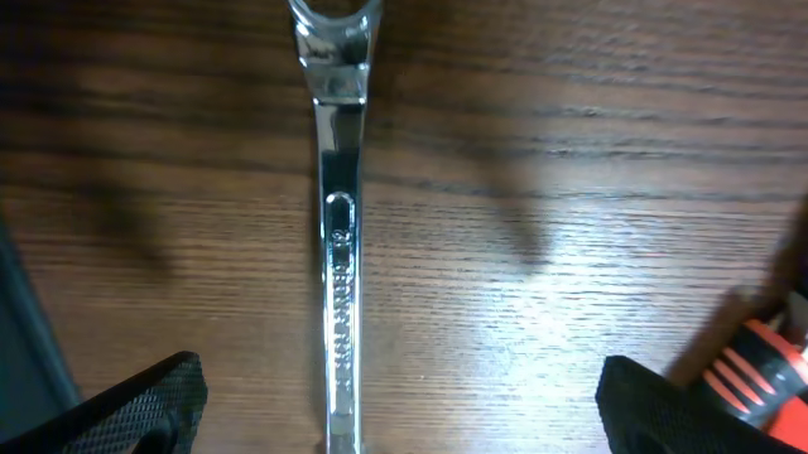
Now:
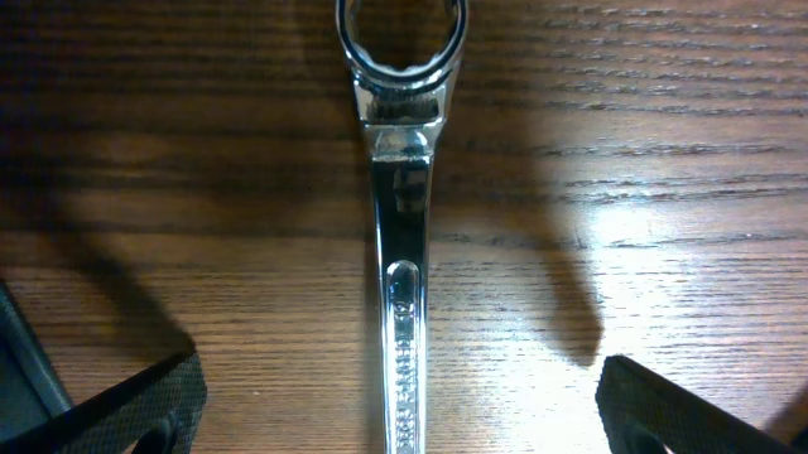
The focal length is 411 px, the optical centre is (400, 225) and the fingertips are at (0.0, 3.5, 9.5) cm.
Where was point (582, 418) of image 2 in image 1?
[506, 357]
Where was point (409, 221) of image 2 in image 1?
[345, 156]
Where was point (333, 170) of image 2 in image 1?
[286, 111]
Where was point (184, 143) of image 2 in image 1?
[159, 79]
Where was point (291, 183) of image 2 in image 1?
[249, 120]
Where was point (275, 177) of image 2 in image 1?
[237, 114]
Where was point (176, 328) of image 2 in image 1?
[146, 251]
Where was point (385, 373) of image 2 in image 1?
[325, 304]
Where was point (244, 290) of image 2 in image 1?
[206, 218]
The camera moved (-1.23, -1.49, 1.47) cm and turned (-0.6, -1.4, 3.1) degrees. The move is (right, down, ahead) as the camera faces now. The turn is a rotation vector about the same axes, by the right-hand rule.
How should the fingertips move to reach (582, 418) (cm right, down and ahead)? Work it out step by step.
Match in image 1: (506, 357)
Lens distortion: small
Without the rotation = (506, 357) rotated by (0.6, 1.4, -3.1) degrees = (523, 347)
Disparity in y = 347 - 418 = -71 px
Pixels from centre = 347 - 225 = 122 px
Depth = (focal length · move down - pixels from centre · move ahead) / disparity = (411 · (-1.49) - 122 · 1.47) / (-71) = (-612.39 - 179.34) / (-71) = -791.73 / (-71) = 11.2 cm
Right of the camera = (x - centre x) · depth / focal length = (582 - 400) · 11.2 / 411 = 5.0 cm
Down from the camera = (y - centre y) · depth / focal length = (418 - 225) · 11.2 / 411 = 5.3 cm
Offset = (right, down, depth) - fingertips = (5.0, 5.3, 11.2) - (0.0, 3.5, 9.5) = (5.0, 1.8, 1.7) cm
Between the fingers? no
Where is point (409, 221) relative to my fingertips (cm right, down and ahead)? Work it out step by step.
Match in image 1: (345, 156)
Lens distortion: small
Without the rotation = (345, 156) rotated by (0.6, 1.4, -3.1) degrees = (351, 155)
Disparity in y = 155 - 221 = -66 px
Pixels from centre = 155 - 225 = -70 px
Depth = (focal length · move down - pixels from centre · move ahead) / disparity = (411 · (-1.49) - (-70) · 1.47) / (-66) = (-612.39 - (-102.9)) / (-66) = -509.49 / (-66) = 7.7 cm
Right of the camera = (x - centre x) · depth / focal length = (409 - 400) · 7.7 / 411 = 0.2 cm
Down from the camera = (y - centre y) · depth / focal length = (221 - 225) · 7.7 / 411 = -0.1 cm
Offset = (right, down, depth) - fingertips = (0.2, -0.1, 7.7) - (0.0, 3.5, 9.5) = (0.2, -3.6, -1.8) cm
Between the fingers? no
